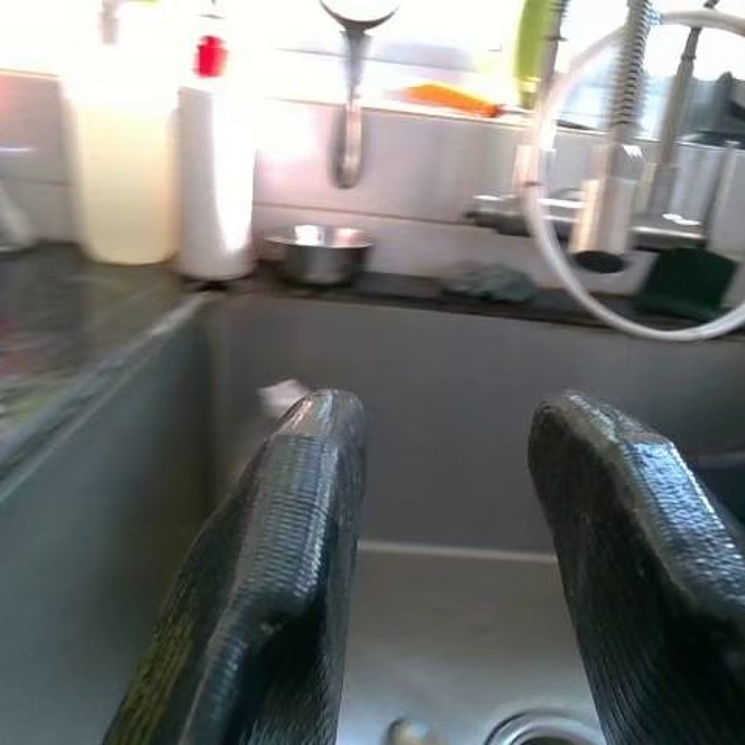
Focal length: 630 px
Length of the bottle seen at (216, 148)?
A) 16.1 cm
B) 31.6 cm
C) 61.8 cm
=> A
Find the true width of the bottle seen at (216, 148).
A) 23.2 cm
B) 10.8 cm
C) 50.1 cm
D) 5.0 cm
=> D
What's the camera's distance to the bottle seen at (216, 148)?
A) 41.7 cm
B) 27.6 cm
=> A
